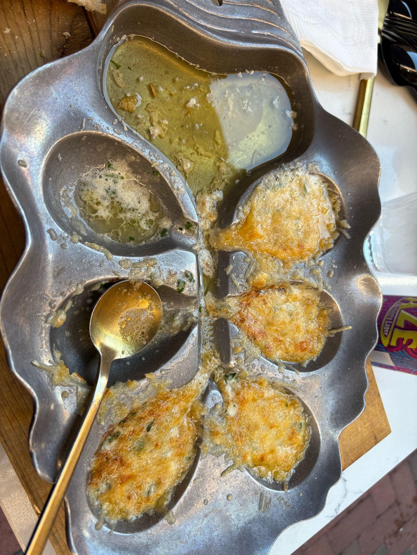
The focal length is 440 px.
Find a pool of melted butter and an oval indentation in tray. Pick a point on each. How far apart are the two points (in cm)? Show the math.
Pool of melted butter: pixel (200, 112), depth ≈ 26.9 cm
Oval indentation in tray: pixel (122, 367), depth ≈ 25.9 cm
Difference across the image ≈ 15.9 cm
Depth difference = 26.9 − 25.9 = 1.0 cm
Straight-line distance = √(difference across the image² + depth difference²) = √(15.9² + 1.0²) = 15.9 cm
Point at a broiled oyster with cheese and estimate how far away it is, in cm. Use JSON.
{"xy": [146, 455], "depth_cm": 24.3}
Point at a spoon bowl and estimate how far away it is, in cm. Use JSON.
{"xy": [125, 318], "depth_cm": 24.5}
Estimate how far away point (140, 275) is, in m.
0.237
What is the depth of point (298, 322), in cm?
28.5
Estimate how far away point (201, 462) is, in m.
0.257
